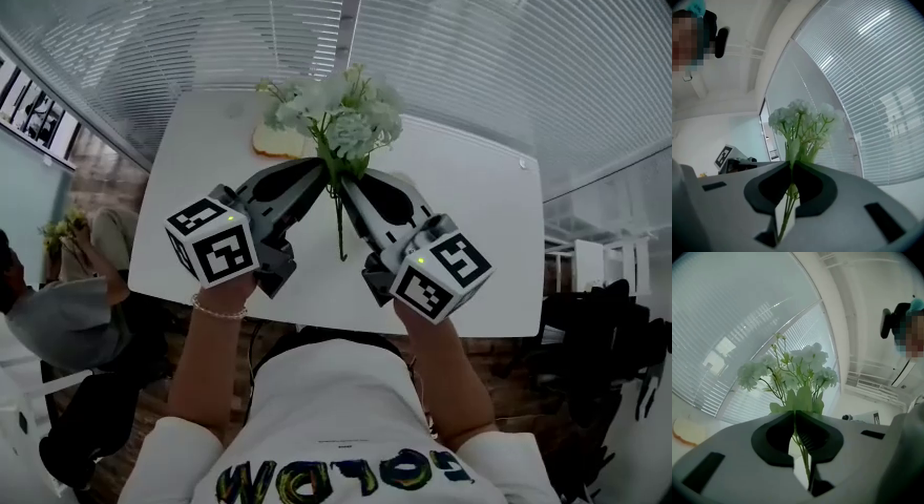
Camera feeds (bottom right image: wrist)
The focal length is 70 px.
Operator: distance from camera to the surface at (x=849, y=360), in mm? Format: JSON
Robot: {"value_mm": 2612}
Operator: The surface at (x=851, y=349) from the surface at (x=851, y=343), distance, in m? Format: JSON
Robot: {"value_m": 0.247}
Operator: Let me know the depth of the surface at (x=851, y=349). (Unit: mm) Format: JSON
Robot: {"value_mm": 2223}
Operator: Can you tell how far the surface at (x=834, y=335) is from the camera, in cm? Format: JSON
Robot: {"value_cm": 110.4}
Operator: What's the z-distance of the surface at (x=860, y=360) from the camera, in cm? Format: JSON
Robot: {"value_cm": 228.5}
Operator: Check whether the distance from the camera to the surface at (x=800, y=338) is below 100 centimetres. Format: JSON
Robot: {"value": true}
